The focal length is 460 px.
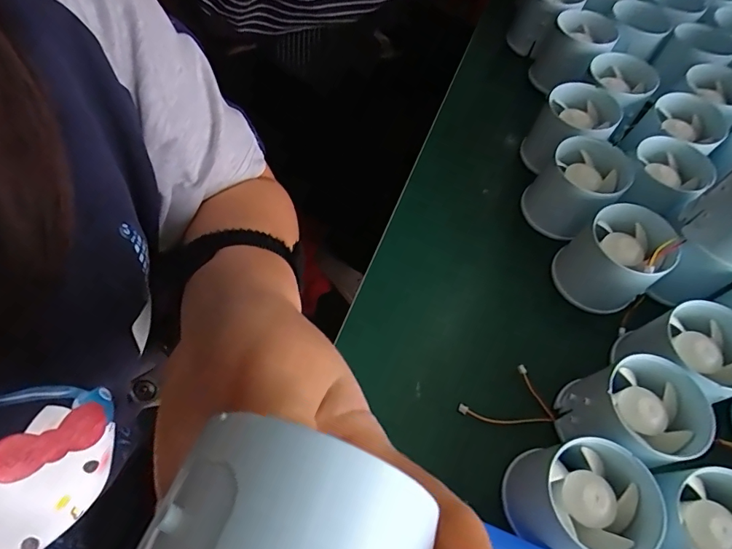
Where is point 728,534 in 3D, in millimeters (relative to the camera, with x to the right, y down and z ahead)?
(163, 118, 222)

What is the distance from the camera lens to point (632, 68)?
395 mm

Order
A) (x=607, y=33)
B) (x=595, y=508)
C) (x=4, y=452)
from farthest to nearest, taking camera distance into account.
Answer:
(x=607, y=33), (x=595, y=508), (x=4, y=452)

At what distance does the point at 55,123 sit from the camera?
160 mm

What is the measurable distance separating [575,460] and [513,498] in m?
0.039

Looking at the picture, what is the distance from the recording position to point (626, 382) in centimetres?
25.7

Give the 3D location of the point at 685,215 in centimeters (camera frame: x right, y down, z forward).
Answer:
(19.0, -3.6, 29.3)

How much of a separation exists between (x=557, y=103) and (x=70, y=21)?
13.01 inches

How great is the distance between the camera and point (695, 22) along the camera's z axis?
44.1 cm

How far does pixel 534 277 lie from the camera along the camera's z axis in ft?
1.253

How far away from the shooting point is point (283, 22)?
0.378 m

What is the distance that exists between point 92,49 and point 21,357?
120mm

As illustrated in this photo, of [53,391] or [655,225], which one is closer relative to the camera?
[53,391]

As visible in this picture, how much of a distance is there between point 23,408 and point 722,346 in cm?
34.9

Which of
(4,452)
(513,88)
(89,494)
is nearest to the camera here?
(4,452)

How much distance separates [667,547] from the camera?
21.9 cm

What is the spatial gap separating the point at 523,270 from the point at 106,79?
1.074 ft

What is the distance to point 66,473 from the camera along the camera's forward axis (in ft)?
0.609

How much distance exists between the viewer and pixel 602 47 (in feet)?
1.295

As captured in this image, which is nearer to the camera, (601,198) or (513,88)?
(601,198)

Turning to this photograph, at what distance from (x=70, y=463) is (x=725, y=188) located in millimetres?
361

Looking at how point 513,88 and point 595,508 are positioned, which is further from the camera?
point 513,88

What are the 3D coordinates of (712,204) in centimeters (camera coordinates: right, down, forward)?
(19.8, -4.1, 28.1)
